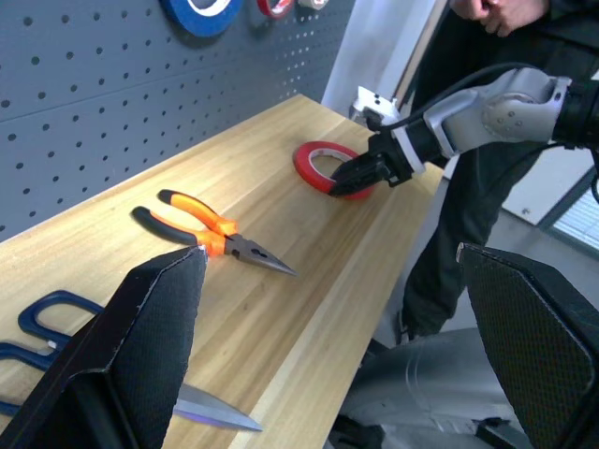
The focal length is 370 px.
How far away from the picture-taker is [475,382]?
1.181 ft

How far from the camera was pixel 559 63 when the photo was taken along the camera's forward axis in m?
0.655

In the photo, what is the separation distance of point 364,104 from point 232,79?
17.3cm

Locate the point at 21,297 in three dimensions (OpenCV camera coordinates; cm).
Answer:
(-20.3, 5.3, 26.9)

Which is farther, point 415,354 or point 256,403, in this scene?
point 415,354

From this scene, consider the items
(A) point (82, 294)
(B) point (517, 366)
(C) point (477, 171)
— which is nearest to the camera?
(B) point (517, 366)

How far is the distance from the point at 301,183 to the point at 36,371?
0.331m

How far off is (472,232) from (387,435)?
60.7 cm

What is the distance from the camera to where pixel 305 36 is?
57.9 centimetres

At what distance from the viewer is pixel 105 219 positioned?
1.126 feet

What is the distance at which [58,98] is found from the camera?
274 mm

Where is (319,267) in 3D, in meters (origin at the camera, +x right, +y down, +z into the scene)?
(0.023, 0.042, 0.377)

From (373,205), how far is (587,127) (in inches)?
9.24

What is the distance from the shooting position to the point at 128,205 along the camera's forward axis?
1.195 feet

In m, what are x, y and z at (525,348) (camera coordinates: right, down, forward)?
(0.045, 0.024, 0.072)

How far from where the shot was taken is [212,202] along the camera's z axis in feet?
1.318

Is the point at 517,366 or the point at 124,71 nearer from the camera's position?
the point at 517,366

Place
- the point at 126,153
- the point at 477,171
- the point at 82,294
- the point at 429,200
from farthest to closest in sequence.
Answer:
the point at 477,171
the point at 429,200
the point at 126,153
the point at 82,294

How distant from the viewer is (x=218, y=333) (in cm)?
29.6

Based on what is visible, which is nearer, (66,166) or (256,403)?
(256,403)

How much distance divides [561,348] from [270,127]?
0.527 meters

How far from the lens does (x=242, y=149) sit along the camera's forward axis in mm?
492

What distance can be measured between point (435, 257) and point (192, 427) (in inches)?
34.11
